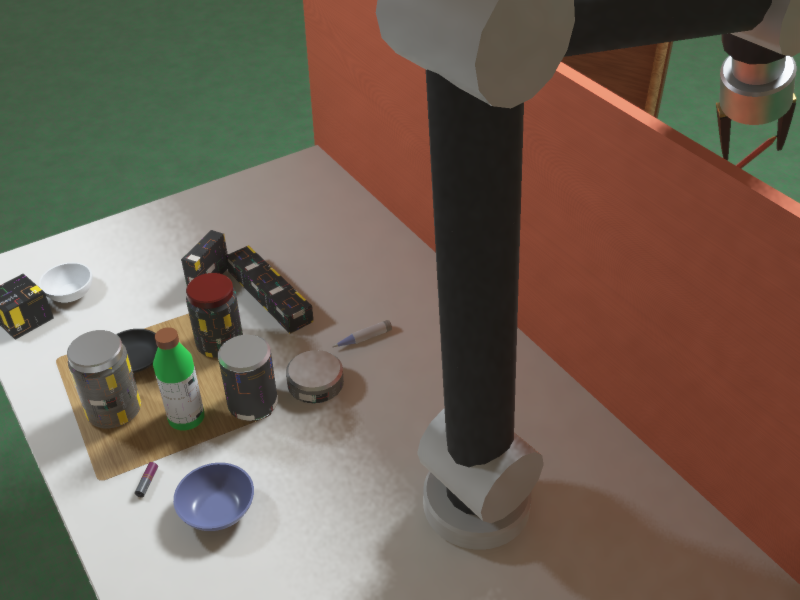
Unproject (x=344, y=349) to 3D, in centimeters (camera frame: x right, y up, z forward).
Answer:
(-8.7, -7.8, 144.1)

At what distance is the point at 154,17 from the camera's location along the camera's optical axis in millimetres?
4191

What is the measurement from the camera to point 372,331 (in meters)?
1.448

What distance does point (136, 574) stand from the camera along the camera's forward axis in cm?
114.5

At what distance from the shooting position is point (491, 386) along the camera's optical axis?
39.13 inches

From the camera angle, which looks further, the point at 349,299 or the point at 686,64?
the point at 686,64

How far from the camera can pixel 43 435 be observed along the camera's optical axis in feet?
4.313

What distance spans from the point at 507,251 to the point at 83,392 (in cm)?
69.7

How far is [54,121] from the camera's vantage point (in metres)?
3.510

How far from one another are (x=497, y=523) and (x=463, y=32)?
2.247ft

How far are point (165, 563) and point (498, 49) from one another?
2.611ft

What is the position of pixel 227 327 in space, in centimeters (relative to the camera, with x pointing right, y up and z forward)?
(-26.2, -4.2, 139.0)

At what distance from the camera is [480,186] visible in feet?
2.623

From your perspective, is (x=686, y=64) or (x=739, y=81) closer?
(x=739, y=81)

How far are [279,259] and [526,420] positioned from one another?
54.4 centimetres

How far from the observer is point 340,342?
1.434 metres

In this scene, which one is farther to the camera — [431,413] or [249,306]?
[249,306]
